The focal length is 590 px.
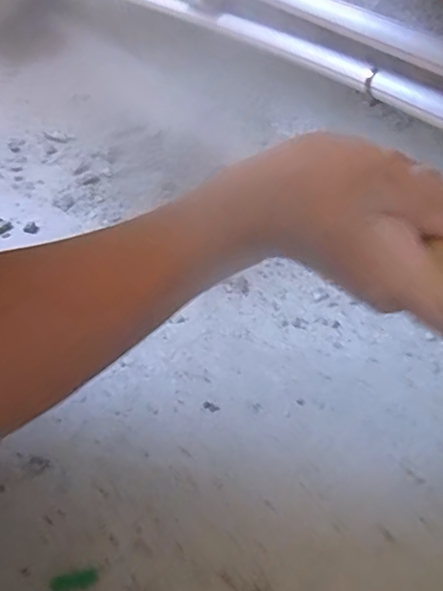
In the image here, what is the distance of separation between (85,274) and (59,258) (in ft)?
0.052

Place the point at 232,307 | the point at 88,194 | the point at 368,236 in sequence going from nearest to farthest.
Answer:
1. the point at 368,236
2. the point at 232,307
3. the point at 88,194

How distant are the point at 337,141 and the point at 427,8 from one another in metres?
0.155

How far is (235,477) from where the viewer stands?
15.84 inches

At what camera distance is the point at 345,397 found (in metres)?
0.432

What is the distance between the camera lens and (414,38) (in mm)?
352

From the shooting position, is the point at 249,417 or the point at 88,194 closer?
the point at 249,417

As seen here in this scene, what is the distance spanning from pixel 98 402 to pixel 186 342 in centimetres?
8.5

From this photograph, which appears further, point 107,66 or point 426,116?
point 107,66

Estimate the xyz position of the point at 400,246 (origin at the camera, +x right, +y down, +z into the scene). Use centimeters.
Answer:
(7.8, -2.2, 25.4)

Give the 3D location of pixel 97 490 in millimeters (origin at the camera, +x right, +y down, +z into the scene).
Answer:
(-83, 130, 404)

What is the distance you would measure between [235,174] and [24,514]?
0.864ft

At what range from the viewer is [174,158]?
668 millimetres

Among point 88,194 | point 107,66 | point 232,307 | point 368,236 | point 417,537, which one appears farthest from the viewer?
point 107,66

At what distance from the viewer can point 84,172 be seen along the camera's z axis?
0.678m

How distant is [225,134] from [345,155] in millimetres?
387

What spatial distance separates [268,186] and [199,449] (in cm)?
21.0

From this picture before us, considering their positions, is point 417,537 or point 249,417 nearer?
point 417,537

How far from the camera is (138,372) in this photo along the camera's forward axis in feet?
1.543

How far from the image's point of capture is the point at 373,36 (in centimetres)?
38.1

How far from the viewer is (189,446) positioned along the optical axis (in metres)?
0.422

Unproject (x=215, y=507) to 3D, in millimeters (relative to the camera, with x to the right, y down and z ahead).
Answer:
(-4, 136, 389)

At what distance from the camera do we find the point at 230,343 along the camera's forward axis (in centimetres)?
48.1
